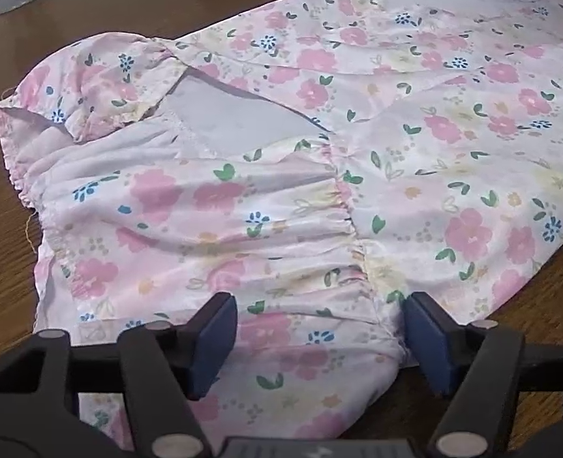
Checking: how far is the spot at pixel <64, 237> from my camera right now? 0.178 m
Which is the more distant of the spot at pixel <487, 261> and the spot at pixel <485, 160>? the spot at pixel <485, 160>
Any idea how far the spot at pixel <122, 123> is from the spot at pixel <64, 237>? 0.079 m
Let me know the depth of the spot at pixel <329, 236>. 0.174 m
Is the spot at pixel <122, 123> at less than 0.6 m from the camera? yes
